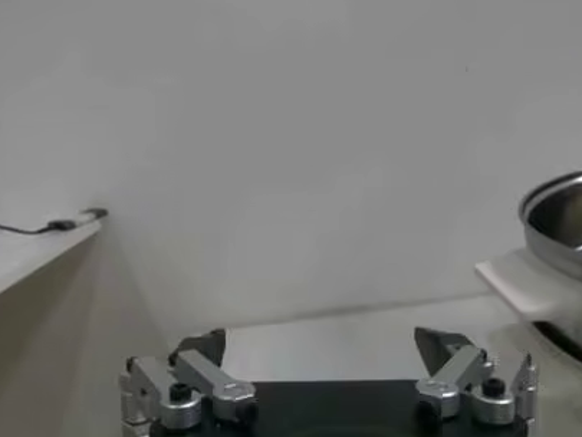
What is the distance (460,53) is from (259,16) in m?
0.268

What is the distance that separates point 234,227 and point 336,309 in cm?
20.0

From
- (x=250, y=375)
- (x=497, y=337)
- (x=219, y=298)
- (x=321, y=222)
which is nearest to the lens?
(x=497, y=337)

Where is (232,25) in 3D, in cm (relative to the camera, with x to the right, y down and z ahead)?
(-7.9, -25.9, 63.7)

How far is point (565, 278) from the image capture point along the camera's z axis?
290 millimetres

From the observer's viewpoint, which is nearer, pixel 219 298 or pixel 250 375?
pixel 250 375

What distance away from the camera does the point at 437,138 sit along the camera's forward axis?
25.31 inches

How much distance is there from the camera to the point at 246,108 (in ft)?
2.179

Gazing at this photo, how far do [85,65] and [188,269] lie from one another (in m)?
0.332

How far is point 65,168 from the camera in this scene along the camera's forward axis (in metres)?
0.721

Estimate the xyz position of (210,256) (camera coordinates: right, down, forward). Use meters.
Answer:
(-0.124, 0.059, 0.728)

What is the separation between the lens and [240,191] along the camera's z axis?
69.7cm

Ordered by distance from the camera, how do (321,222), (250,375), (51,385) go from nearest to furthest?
(250,375), (321,222), (51,385)

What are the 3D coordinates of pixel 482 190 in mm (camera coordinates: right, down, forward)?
(267, -39, 655)

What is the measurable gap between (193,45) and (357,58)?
22.4 cm

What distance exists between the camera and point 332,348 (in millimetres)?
630

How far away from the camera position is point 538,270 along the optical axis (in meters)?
0.310

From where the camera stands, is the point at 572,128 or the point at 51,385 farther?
the point at 51,385

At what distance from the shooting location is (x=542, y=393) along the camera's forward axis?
0.986 ft

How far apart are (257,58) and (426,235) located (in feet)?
1.124

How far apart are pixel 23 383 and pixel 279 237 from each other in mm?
527

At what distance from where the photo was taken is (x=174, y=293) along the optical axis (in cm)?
75.0

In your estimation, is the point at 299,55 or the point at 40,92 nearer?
the point at 299,55
